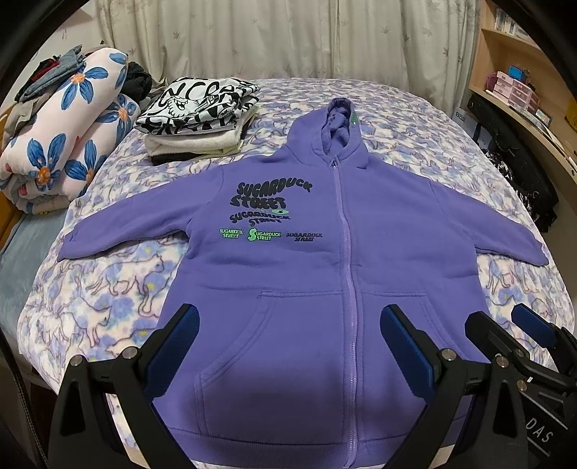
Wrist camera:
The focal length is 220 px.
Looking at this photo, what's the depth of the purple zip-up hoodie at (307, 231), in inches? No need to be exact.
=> 13
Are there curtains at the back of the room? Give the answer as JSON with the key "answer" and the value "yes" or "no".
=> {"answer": "yes"}
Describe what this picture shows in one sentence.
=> A purple zip-up hoodie is laid out flat on a bed with a floral cover, with folded fabric and bedding around it and black and blue gripper parts in the foreground.
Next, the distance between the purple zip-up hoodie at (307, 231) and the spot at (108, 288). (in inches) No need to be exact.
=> 14
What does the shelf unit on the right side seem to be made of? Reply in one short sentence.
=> It seems to be made of light brown wood.
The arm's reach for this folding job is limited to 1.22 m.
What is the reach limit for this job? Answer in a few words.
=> 1.22 m
